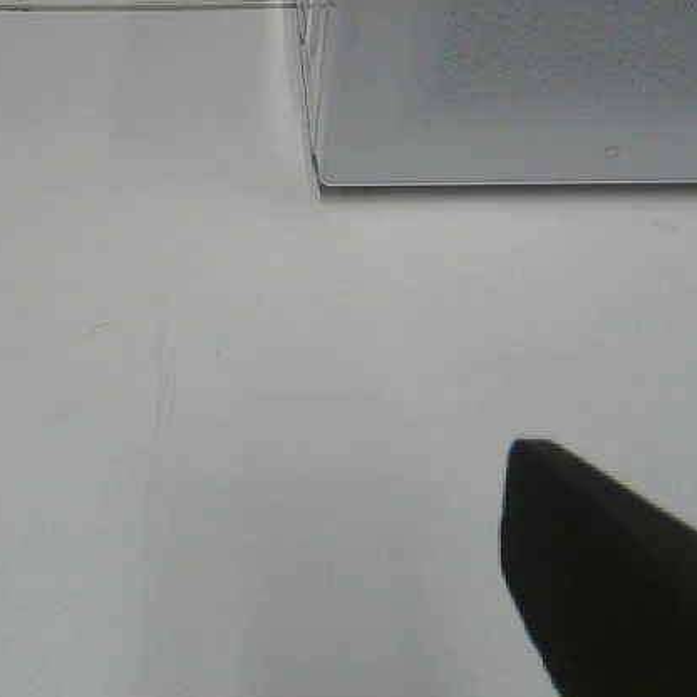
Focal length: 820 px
How far forward must the end effector still travel before its fingertips draw level with the microwave at (466, 62)?
Answer:
38.4 cm
In the image from the wrist camera, what shift lines the gripper up on the microwave at (466, 62)?
Answer:
14.1 cm right, 3.7 cm up
